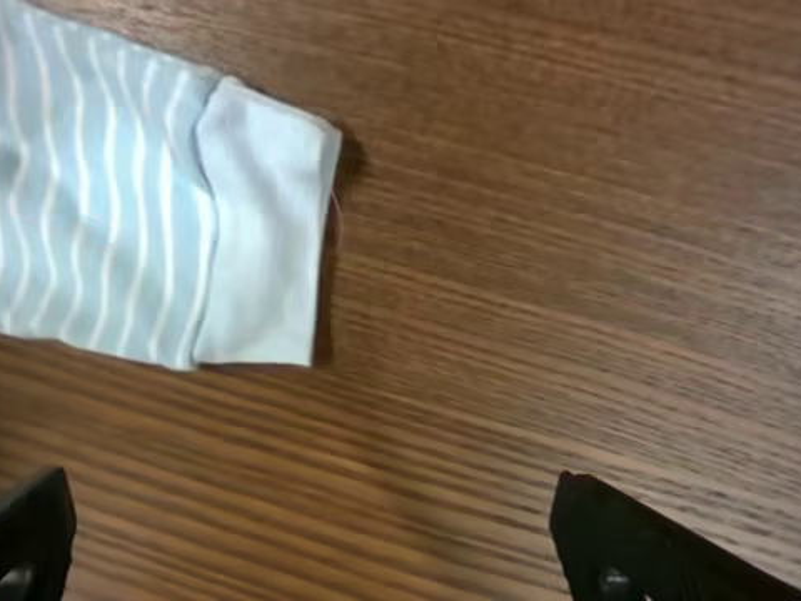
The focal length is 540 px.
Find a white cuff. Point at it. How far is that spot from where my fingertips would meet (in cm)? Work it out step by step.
Where the fingertips would meet: pixel (324, 497), depth ≈ 9.5 cm
White cuff: pixel (269, 147), depth ≈ 13.9 cm
Forward = object depth − fingertip depth = 13.9 − 9.5 = 4.4 cm
Right of the fingertips ≈ -1.4 cm
Down from the fingertips ≈ -7.3 cm
Straight-line distance = √(forward² + right² + down²) = √(4.4² + (-1.4)² + (-7.3)²) = 8.6 cm
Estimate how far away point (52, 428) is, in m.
0.183
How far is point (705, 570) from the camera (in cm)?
6.1
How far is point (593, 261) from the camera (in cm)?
13.5
